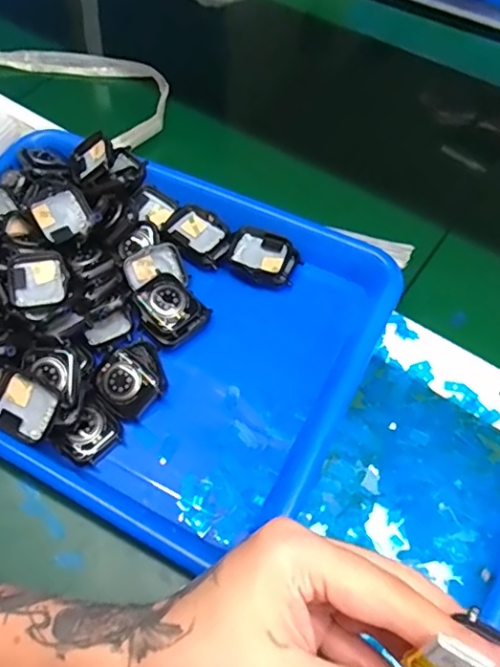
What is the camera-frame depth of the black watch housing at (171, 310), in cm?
39.6
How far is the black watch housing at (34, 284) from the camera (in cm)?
38.1
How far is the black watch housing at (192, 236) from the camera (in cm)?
43.6
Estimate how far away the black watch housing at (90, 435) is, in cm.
35.7
